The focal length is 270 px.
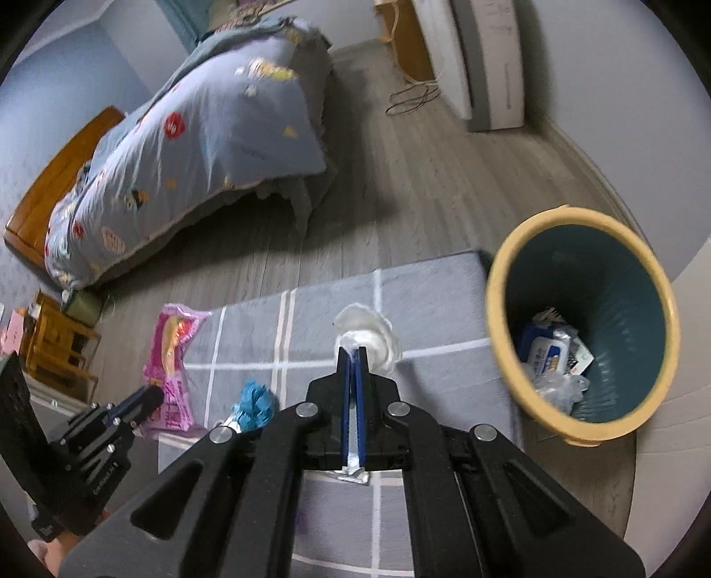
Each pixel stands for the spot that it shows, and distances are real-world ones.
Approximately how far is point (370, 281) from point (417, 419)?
26.2cm

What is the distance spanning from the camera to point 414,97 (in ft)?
3.314

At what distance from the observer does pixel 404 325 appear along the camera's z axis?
0.291 m

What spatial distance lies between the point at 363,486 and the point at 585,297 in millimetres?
411

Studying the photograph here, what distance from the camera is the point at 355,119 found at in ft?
3.427

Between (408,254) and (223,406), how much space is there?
1.600 ft

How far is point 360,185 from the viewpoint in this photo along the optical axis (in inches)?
31.26

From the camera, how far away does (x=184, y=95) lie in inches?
18.50

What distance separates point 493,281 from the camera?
0.240 metres

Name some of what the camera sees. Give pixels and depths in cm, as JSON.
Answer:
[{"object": "crumpled white tissue", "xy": [369, 334], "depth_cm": 13.6}, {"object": "silver packet", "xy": [356, 476], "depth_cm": 22.9}, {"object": "blue crumpled glove", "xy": [256, 400], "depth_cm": 27.9}, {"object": "yellow-rimmed teal bin", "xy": [578, 338], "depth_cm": 34.2}]

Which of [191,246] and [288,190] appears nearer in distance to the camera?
[288,190]

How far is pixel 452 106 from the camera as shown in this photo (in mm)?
832

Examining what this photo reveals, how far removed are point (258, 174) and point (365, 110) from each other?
78.8cm

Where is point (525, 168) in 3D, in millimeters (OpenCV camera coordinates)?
(501, -354, 616)

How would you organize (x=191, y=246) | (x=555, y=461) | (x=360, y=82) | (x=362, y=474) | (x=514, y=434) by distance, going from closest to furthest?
(x=514, y=434) → (x=362, y=474) → (x=555, y=461) → (x=191, y=246) → (x=360, y=82)

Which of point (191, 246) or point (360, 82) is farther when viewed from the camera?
point (360, 82)

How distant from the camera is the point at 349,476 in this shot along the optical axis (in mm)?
231

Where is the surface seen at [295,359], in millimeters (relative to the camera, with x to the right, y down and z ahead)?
(-67, 83, 319)
